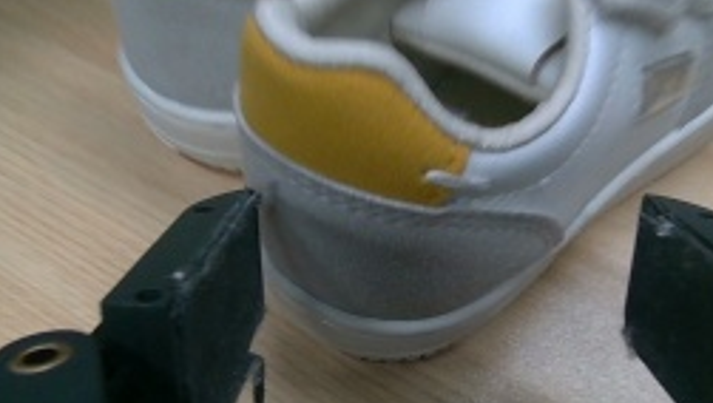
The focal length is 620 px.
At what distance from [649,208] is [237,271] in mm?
61

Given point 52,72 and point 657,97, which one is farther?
point 52,72

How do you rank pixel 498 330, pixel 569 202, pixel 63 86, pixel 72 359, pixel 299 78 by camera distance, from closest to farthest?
pixel 72 359 < pixel 299 78 < pixel 569 202 < pixel 498 330 < pixel 63 86

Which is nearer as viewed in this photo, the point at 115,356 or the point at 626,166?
the point at 115,356

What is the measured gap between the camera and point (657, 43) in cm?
10.0

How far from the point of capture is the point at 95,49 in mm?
188

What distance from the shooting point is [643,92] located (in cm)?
11.0

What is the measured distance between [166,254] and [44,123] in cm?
11.7

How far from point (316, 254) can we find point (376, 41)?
0.152ft

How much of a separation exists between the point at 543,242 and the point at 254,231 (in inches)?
2.15

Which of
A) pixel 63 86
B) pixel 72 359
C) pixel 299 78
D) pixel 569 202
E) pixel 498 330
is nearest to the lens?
pixel 72 359

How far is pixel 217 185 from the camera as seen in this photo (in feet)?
0.516

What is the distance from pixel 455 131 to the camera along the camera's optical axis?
8.6 cm

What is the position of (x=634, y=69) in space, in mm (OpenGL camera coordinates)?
(49, 23, -106)

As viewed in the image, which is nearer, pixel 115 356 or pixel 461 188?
pixel 115 356

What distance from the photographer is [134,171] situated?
0.530 feet

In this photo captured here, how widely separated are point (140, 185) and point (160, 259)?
0.291ft

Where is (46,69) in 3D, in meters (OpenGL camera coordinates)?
(-0.089, 0.038, -0.185)

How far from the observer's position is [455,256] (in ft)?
0.351

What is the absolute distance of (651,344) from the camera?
8.9 cm

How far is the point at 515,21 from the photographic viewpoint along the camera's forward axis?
0.106m

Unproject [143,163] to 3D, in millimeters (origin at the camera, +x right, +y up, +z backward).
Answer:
(-55, 10, -163)

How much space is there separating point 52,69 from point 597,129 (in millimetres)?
155
